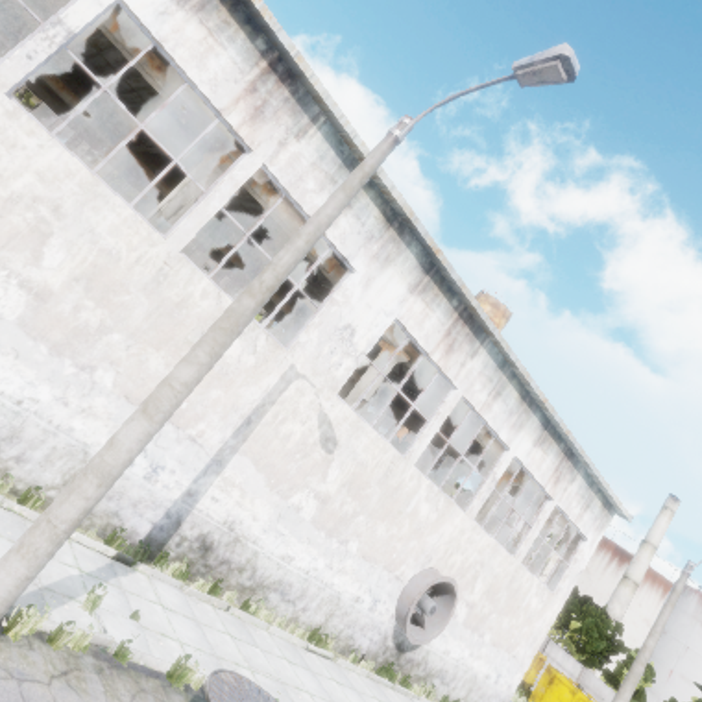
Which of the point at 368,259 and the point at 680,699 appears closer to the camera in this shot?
the point at 368,259

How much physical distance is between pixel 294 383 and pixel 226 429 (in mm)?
1917

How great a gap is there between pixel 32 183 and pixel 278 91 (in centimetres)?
515

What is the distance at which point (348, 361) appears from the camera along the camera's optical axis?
1564 centimetres

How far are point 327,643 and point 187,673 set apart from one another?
7818 mm

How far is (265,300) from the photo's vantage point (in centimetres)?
849

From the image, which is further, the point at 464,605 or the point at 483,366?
the point at 464,605

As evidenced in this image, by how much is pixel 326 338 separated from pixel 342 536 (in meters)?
5.95

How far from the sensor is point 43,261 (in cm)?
1083

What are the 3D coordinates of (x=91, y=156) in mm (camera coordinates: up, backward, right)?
(8285, -24256, -10852)

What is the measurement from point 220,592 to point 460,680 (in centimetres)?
1202

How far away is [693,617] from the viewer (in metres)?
67.5

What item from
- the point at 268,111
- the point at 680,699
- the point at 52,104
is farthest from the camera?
the point at 680,699

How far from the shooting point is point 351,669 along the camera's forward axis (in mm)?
18324

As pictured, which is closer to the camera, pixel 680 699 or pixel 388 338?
pixel 388 338

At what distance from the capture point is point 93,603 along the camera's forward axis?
410 inches

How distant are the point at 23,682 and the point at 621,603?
76.8 metres

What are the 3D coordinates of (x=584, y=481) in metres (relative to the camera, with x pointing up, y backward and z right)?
(-5.05, -24.66, 9.51)

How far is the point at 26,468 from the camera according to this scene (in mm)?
11967

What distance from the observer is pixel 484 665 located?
78.8 feet

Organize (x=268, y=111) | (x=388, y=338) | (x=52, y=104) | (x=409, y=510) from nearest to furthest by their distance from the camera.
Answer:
(x=268, y=111), (x=409, y=510), (x=388, y=338), (x=52, y=104)

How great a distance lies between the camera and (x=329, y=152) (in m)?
13.3

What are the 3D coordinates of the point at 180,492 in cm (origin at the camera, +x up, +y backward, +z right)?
(-300, -1406, -378)
